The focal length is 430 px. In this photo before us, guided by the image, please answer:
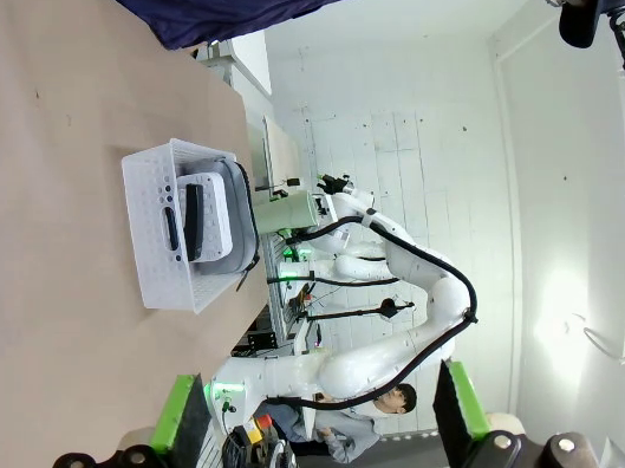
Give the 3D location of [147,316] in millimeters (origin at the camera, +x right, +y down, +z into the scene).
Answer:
(-218, 106, 525)

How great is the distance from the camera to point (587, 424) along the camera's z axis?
8.002 ft

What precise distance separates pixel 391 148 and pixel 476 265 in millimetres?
1392

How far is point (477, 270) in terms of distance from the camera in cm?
391.5

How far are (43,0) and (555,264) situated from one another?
3.49m

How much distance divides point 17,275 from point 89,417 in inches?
6.56

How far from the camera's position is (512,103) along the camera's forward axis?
3461 millimetres

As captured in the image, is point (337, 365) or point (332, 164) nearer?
point (337, 365)

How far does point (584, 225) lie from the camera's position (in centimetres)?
254.6

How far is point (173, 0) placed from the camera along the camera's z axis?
1.761 ft

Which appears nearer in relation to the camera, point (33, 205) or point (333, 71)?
point (33, 205)

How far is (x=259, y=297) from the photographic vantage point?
115.7 cm

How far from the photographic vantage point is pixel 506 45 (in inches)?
130.21

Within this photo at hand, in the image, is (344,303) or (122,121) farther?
(344,303)

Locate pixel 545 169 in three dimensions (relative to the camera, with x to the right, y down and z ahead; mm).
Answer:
(1844, -534, 3030)

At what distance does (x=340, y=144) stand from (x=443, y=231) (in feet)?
4.26

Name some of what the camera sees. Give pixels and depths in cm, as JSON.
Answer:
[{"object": "basket", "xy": [164, 244], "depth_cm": 49.9}]

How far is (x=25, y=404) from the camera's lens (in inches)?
10.93
